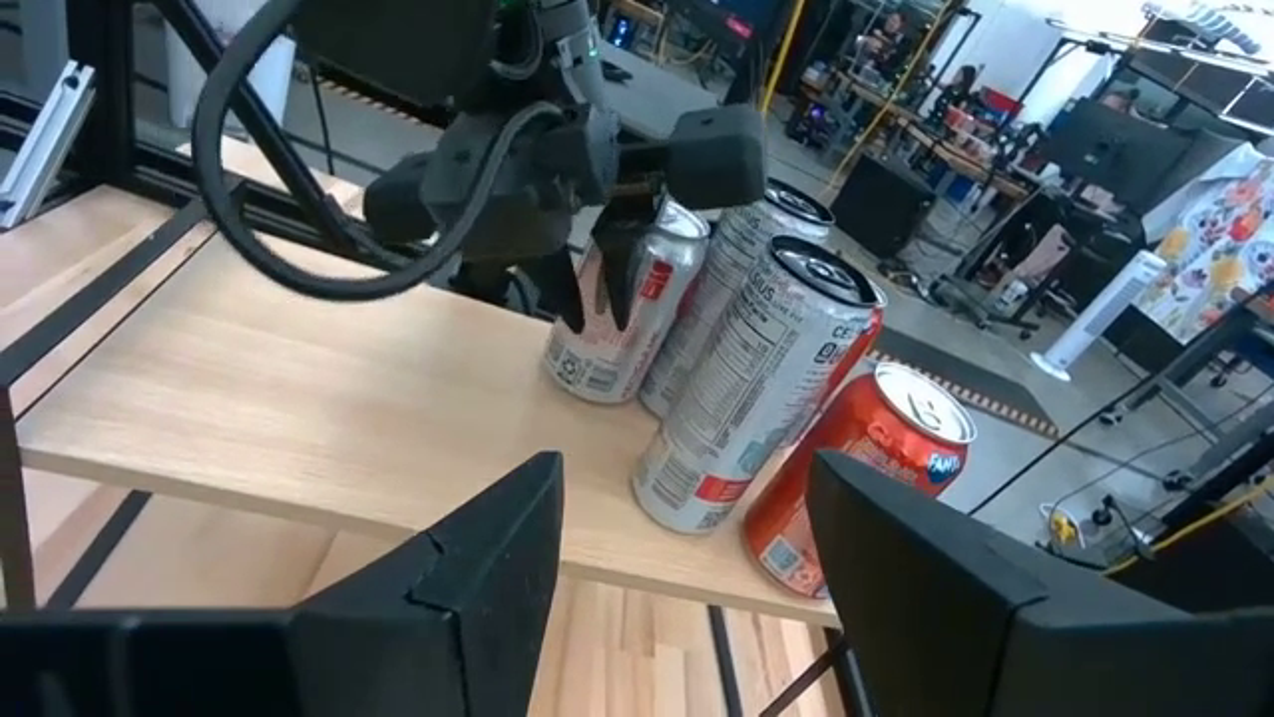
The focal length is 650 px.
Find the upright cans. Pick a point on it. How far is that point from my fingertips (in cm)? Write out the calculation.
Where the fingertips would meet: pixel (695, 470), depth ≈ 10.9 cm
Upright cans: pixel (741, 379), depth ≈ 30.2 cm
Ahead = object depth − fingertip depth = 30.2 − 10.9 = 19.3 cm
Right of the fingertips ≈ 4.0 cm
Down from the fingertips ≈ -1.0 cm
Straight-line distance = √(ahead² + right² + down²) = √(19.3² + 4.0² + (-1.0)²) = 19.7 cm
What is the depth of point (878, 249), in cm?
417.7
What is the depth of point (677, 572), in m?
0.323
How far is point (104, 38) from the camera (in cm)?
52.9
